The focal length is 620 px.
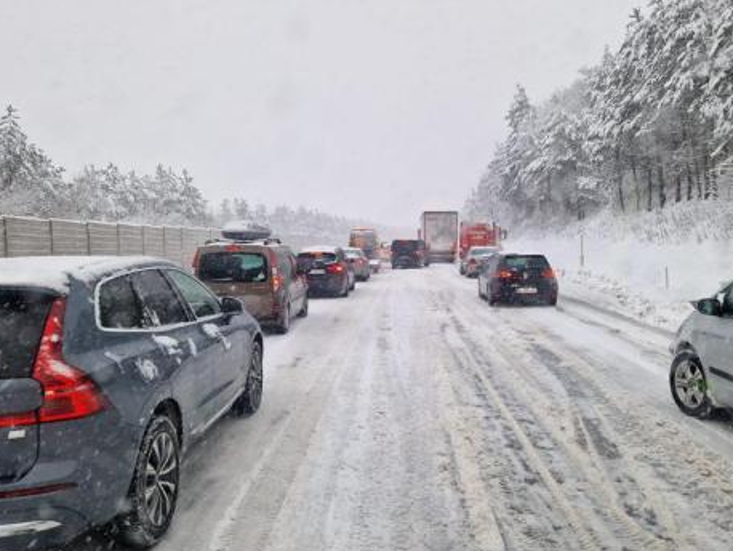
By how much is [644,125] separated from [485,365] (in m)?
33.9

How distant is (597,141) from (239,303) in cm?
4226

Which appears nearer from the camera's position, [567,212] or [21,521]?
[21,521]

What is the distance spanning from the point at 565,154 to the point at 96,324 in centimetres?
5480

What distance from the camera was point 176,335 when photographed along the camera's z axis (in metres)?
4.53

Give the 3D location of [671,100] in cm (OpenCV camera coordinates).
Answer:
(1629, -935, 3249)

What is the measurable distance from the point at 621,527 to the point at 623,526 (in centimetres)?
2

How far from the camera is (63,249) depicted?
66.2 feet

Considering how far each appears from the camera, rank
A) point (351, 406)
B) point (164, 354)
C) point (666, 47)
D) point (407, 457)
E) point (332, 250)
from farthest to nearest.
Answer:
point (666, 47) > point (332, 250) > point (351, 406) > point (407, 457) > point (164, 354)

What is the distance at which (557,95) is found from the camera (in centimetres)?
7454

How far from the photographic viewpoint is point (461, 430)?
18.5 feet

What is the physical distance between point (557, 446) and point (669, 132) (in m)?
39.2

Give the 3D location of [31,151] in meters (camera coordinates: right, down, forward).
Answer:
(-33.20, -12.29, 64.42)

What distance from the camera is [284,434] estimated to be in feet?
18.8

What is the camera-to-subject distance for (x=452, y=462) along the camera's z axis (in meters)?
4.83

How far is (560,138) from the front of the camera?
54476 millimetres

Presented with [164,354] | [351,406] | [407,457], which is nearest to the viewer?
[164,354]

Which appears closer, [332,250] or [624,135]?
[332,250]

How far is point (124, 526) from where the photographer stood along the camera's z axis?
343 cm

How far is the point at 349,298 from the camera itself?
19.3m

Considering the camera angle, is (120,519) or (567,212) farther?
(567,212)

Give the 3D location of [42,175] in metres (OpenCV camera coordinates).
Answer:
(-35.42, -10.93, 70.98)

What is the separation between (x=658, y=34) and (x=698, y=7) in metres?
3.67
